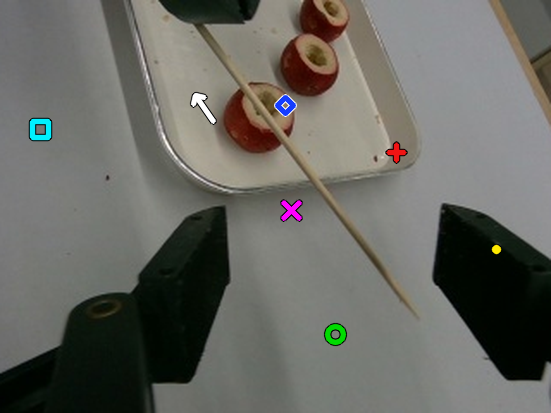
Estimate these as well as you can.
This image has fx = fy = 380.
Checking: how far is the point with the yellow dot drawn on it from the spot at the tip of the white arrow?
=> around 0.143 m
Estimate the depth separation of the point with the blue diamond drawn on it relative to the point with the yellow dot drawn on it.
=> around 0.097 m
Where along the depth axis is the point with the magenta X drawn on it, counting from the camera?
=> around 0.180 m
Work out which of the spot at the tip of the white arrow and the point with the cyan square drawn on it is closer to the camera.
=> the point with the cyan square drawn on it
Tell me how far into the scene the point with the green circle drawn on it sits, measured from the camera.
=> around 0.167 m
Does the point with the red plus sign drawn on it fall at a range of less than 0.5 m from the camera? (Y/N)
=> Y
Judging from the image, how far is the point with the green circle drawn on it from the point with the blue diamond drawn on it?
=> around 0.106 m
